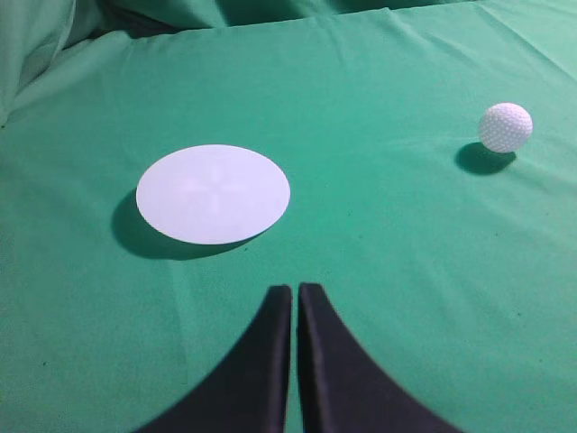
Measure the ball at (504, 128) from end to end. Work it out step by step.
Real size: about 3.7 cm
Opposite edges: (486, 110), (522, 145)
Size in the image = sqrt((522 - 486)^2 + (145 - 110)^2) = 50 px
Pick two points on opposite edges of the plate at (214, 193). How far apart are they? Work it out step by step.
Real size: about 10.8 cm
Opposite edges: (136, 194), (289, 194)
Size in the image = 289 - 136 = 153 px
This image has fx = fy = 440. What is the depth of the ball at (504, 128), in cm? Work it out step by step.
Distance from the camera = focal length * real size / size in the image = 440 * 3.7 / 50 = 32.6 cm
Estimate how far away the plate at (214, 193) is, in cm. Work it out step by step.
Distance from the camera = focal length * real size / size in the image = 440 * 10.8 / 153 = 31.1 cm
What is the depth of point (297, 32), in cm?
55.4
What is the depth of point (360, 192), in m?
0.322
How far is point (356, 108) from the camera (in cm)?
41.4
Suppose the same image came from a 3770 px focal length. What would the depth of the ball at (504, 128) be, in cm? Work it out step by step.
Distance from the camera = focal length * real size / size in the image = 3770 * 3.7 / 50 = 279.0 cm
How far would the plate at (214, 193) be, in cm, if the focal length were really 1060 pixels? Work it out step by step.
Distance from the camera = focal length * real size / size in the image = 1060 * 10.8 / 153 = 74.8 cm
